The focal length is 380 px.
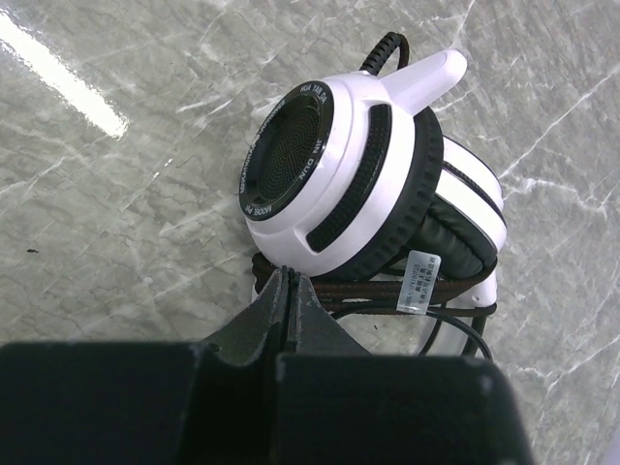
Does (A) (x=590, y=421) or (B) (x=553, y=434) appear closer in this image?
(B) (x=553, y=434)

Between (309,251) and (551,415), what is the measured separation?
0.400 meters

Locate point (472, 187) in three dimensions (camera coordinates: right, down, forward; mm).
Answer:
(74, -21, 171)

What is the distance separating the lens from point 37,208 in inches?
6.68

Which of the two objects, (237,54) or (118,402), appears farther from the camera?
(237,54)

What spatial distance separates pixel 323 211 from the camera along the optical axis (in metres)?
0.149

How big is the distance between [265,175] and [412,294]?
0.285 feet

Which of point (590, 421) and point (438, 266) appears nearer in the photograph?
point (438, 266)

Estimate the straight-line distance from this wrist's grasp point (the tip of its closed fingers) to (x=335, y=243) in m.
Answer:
0.022

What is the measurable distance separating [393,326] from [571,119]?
277mm

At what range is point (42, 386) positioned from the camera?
0.031 metres

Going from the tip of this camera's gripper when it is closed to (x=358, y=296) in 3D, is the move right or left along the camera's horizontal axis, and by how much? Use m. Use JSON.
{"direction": "right", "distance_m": 0.028}

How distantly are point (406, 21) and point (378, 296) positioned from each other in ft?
0.650

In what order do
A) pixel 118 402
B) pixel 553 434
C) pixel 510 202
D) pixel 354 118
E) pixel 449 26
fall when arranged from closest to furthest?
pixel 118 402 → pixel 354 118 → pixel 449 26 → pixel 510 202 → pixel 553 434

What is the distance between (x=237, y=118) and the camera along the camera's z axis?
209 millimetres

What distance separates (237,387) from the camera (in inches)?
1.82

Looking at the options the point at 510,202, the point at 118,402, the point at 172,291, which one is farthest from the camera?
the point at 510,202

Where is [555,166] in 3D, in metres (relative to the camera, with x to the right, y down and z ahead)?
(0.236, -0.066, 0.358)

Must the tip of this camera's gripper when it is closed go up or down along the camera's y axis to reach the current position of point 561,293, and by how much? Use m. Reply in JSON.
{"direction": "down", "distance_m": 0.042}

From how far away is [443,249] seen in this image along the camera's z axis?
0.169 m

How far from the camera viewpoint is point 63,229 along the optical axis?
17.5cm

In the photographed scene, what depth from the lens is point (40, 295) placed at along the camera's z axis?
17.3cm

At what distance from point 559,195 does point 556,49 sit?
134 mm

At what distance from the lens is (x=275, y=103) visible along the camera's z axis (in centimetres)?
21.9

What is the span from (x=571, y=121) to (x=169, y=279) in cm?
39.1

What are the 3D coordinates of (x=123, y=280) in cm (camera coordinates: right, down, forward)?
(-9.3, 2.3, 19.0)

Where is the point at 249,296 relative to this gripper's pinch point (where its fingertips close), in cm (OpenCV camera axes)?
(-2.9, 1.9, 7.4)
